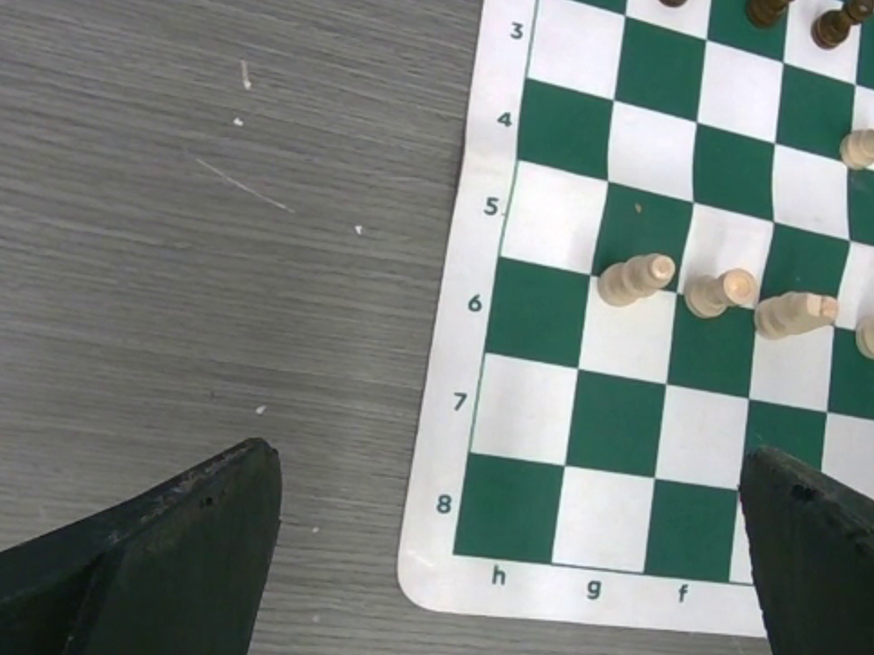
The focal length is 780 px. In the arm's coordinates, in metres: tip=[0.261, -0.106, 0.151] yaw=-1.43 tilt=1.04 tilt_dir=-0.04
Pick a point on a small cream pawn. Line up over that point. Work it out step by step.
Small cream pawn: at (641, 275)
Going straight down, the gripper lands at: (404, 472)
Gap right in the image: about 0.076 m
Gap up in the image: about 0.068 m
Image right, in the arm's axes = (cos(yaw), sin(yaw)) = (cos(-1.43), sin(-1.43)) = (0.140, -0.990)
Image up, in the arm's axes = (-sin(yaw), cos(yaw)) = (0.990, 0.140)
Move = gap right * image right + gap up * image up = 0.076 * (0.140, -0.990) + 0.068 * (0.990, 0.140) = (0.078, -0.066) m
Goal = tip + move = (0.261, -0.106) + (0.078, -0.066) = (0.339, -0.172) m
Distance to move = sqrt(0.078^2 + (-0.066)^2) = 0.102 m
Lined up already (within 0.02 m)? 0.102 >= 0.02, so no
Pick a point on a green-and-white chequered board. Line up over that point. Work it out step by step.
Green-and-white chequered board: at (663, 116)
Going straight down, the gripper lands at: (404, 472)
Gap right in the image: about 0.101 m
Gap up in the image: about 0.142 m
Image right, in the arm's axes = (cos(yaw), sin(yaw)) = (cos(-1.43), sin(-1.43)) = (0.140, -0.990)
Image up, in the arm's axes = (-sin(yaw), cos(yaw)) = (0.990, 0.140)
Move = gap right * image right + gap up * image up = 0.101 * (0.140, -0.990) + 0.142 * (0.990, 0.140) = (0.155, -0.080) m
Goal = tip + move = (0.261, -0.106) + (0.155, -0.080) = (0.416, -0.186) m
Distance to move = sqrt(0.155^2 + (-0.080)^2) = 0.174 m
Lined up already (within 0.02 m)? 0.174 >= 0.02, so no
